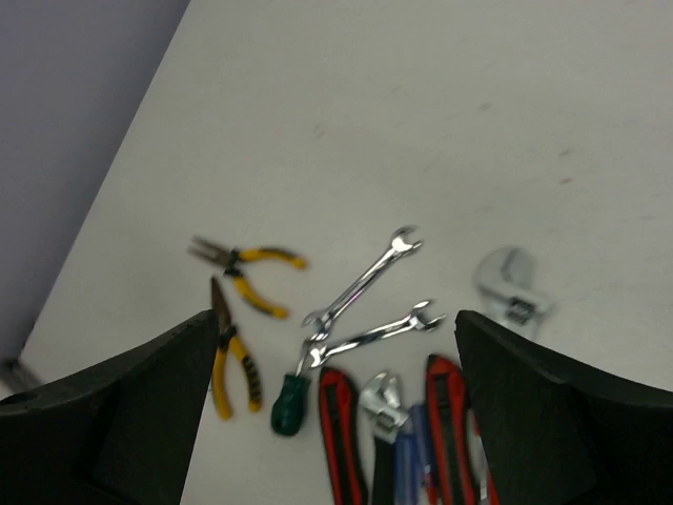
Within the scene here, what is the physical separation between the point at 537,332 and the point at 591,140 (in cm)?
18.0

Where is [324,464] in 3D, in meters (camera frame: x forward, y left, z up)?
(0.404, 0.017, -0.205)

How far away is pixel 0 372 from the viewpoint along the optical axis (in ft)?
1.954

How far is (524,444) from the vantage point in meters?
0.093

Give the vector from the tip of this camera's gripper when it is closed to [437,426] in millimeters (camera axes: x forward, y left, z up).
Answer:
(209, -86, -126)

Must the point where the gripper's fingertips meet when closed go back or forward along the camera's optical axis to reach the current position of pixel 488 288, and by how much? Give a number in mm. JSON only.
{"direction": "forward", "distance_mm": 218}

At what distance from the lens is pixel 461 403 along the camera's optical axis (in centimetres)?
35.5

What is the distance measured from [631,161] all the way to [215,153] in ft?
1.482

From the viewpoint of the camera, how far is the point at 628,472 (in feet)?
0.199

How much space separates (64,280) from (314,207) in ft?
1.324

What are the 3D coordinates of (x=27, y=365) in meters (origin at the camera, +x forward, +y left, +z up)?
(0.590, 0.453, -0.159)

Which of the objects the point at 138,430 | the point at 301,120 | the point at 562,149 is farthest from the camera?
the point at 301,120

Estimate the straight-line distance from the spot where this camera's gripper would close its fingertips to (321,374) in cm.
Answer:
27.9

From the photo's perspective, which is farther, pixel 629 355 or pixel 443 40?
pixel 443 40

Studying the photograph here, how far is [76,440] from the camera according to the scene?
6.8 cm

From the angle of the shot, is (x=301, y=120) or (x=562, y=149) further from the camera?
(x=301, y=120)

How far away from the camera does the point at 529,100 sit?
396 mm

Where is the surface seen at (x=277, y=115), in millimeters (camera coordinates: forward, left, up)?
(503, 79, 171)

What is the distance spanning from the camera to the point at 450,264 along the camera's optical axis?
1.295 feet

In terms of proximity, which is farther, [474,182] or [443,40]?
[443,40]

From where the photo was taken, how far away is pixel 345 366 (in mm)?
414

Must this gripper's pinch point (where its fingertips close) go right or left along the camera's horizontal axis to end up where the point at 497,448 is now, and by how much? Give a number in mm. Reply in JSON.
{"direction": "right", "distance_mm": 44}

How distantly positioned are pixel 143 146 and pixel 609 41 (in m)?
0.567

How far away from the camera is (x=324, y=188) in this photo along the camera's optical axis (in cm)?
46.0

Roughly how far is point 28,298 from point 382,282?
0.546 m

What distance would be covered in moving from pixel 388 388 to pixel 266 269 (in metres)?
0.186

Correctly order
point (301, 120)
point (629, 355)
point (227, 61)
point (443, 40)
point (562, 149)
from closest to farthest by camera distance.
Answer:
point (629, 355) < point (562, 149) < point (443, 40) < point (301, 120) < point (227, 61)
